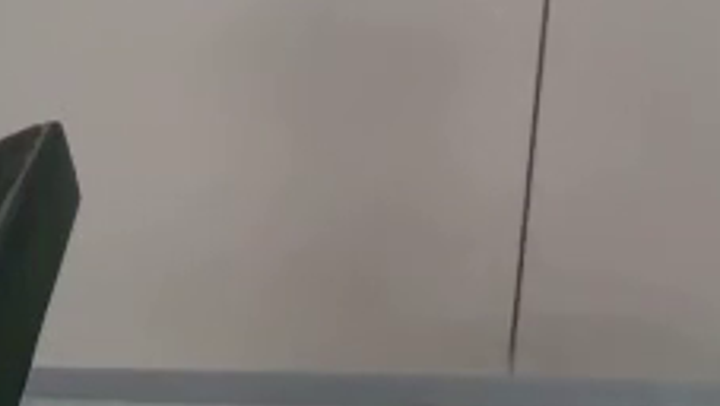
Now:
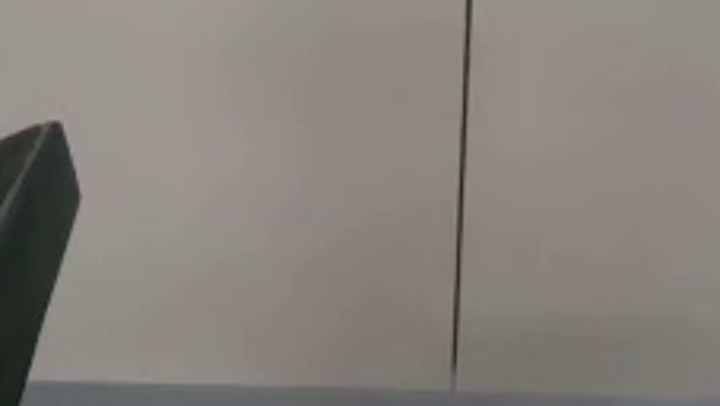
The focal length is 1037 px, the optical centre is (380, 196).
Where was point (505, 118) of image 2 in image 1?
[578, 105]
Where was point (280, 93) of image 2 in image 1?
[358, 80]
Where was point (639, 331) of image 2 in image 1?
[696, 317]
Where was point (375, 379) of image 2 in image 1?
[433, 366]
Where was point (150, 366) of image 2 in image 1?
[210, 354]
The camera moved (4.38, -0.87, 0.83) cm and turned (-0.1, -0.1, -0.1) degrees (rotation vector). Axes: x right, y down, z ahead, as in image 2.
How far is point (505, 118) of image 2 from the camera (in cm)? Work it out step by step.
Same point in image 1: (578, 105)
Lens distortion: small
Corrected for the turn = (578, 105) rotated by (0.1, 0.1, 0.1) degrees = (580, 103)
Shift in x = 580 - 505 = 75 px
Pixels from centre = 580 - 380 = 200 px
Depth = (focal length * move right - pixels from centre * move ahead) / shift = (1037 * 4.38 - 200 * 0.83) / 75 = (4542.06 - 166) / 75 = 4376.06 / 75 = 58.3 cm
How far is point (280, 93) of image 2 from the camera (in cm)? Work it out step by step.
Same point in image 1: (358, 80)
Lens distortion: small
Corrected for the turn = (358, 80) rotated by (0.1, 0.1, 0.1) degrees = (360, 78)
Shift in x = 360 - 280 = 80 px
Pixels from centre = 360 - 380 = -20 px
Depth = (focal length * move right - pixels from centre * move ahead) / shift = (1037 * 4.38 - (-20) * 0.83) / 80 = (4542.06 - (-16.6)) / 80 = 4558.66 / 80 = 57.0 cm
